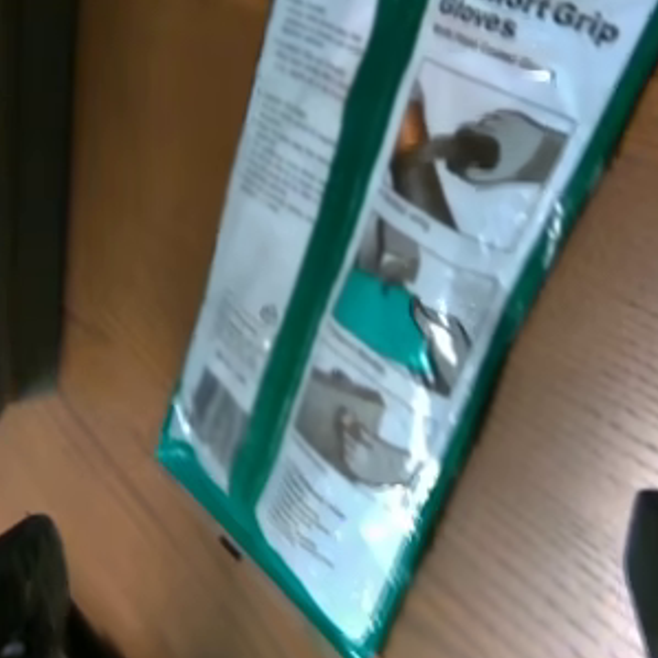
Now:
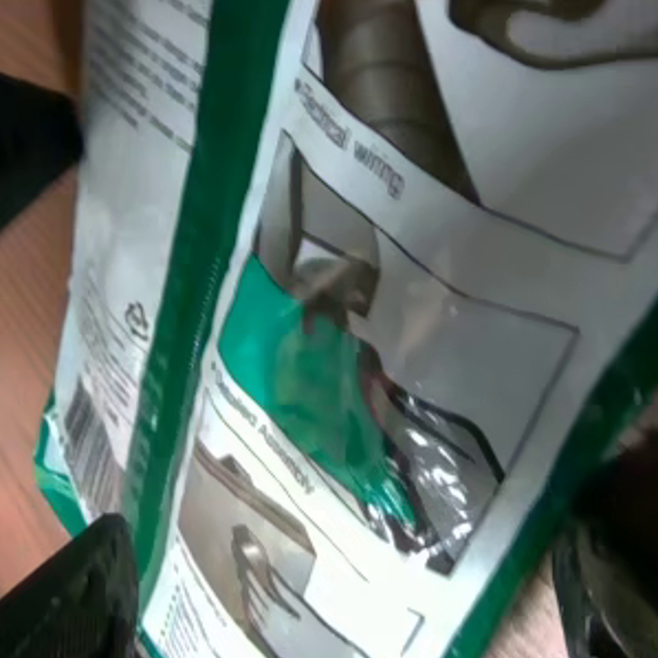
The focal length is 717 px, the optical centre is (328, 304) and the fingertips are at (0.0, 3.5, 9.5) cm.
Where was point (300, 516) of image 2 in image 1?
[377, 387]
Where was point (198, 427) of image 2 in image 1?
[315, 361]
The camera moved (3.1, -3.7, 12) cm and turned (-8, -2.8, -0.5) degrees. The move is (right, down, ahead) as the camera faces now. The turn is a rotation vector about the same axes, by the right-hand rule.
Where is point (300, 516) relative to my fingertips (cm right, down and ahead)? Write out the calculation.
In image 1: (377, 387)
Lens distortion: small
Corrected for the turn = (377, 387) rotated by (8, 2.8, 0.5) degrees = (412, 287)
Disparity in y = 287 - 516 = -229 px
Pixels from centre = 287 - 304 = -17 px
Depth = (focal length * move down - pixels from centre * move ahead) / disparity = (717 * (-3.7) - (-17) * 12) / (-229) = (-2652.9 - (-204)) / (-229) = -2448.9 / (-229) = 10.7 cm
Right of the camera = (x - centre x) * depth / focal length = (300 - 328) * 10.7 / 717 = -0.4 cm
Down from the camera = (y - centre y) * depth / focal length = (516 - 304) * 10.7 / 717 = 3.2 cm
From the fingertips = (right, down, depth) - fingertips = (-0.4, 3.2, 10.7) - (0.0, 3.5, 9.5) = (-0.4, -0.3, 1.2) cm
Between the fingers? maybe
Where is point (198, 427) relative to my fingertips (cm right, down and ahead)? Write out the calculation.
In image 1: (315, 361)
Lens distortion: small
Corrected for the turn = (315, 361) rotated by (8, 2.8, 0.5) degrees = (350, 261)
Disparity in y = 261 - 427 = -166 px
Pixels from centre = 261 - 304 = -43 px
Depth = (focal length * move down - pixels from centre * move ahead) / disparity = (717 * (-3.7) - (-43) * 12) / (-166) = (-2652.9 - (-516)) / (-166) = -2136.9 / (-166) = 12.9 cm
Right of the camera = (x - centre x) * depth / focal length = (198 - 328) * 12.9 / 717 = -2.3 cm
Down from the camera = (y - centre y) * depth / focal length = (427 - 304) * 12.9 / 717 = 2.2 cm
From the fingertips = (right, down, depth) - fingertips = (-2.3, 2.2, 12.9) - (0.0, 3.5, 9.5) = (-2.3, -1.3, 3.4) cm
Between the fingers? no
